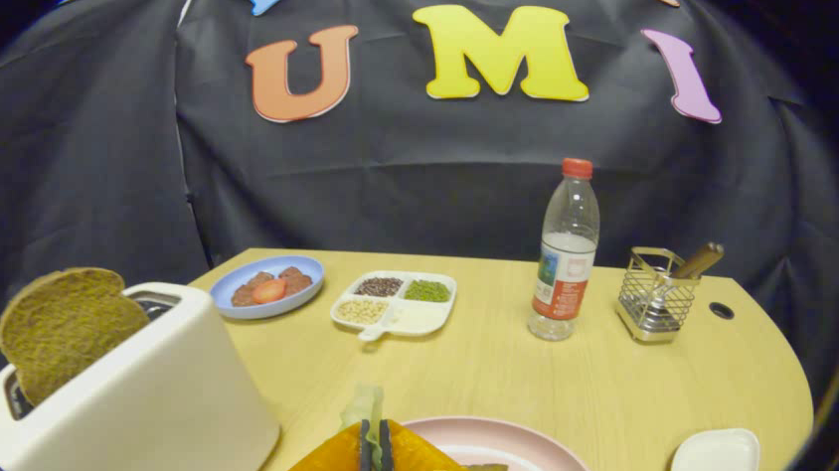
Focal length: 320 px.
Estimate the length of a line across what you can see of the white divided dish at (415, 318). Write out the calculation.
Real size ≈ 16.1 cm
Opposite edges: (338, 298), (451, 306)
Apparent size = √((451 - 338)² + (306 - 298)²) = 113 px
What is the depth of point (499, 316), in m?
0.408
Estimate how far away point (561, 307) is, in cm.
32.2
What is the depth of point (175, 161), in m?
0.733
